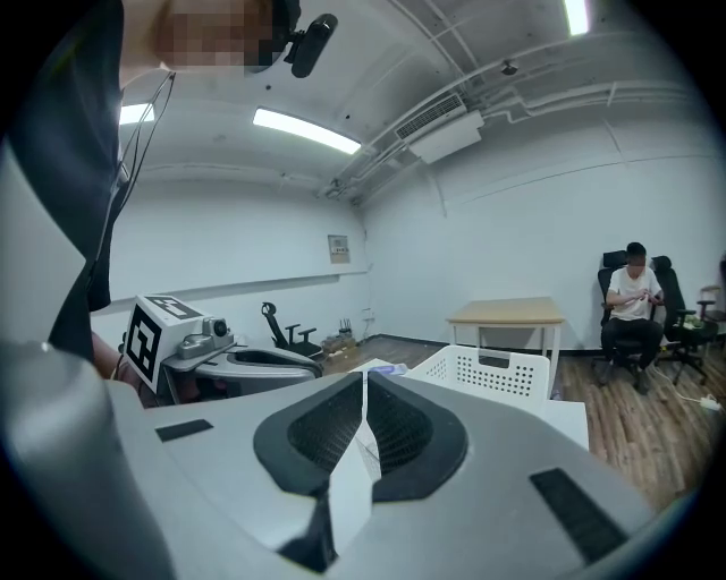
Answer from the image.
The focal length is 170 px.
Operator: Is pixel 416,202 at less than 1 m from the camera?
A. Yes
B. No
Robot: B
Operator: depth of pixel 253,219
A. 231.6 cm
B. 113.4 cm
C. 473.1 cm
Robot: A
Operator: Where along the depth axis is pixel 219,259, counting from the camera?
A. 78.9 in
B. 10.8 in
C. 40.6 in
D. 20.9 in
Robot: A
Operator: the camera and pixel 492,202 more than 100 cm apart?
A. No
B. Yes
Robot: B
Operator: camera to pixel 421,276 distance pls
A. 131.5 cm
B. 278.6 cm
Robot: B
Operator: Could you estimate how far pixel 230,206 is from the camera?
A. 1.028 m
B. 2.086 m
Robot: B
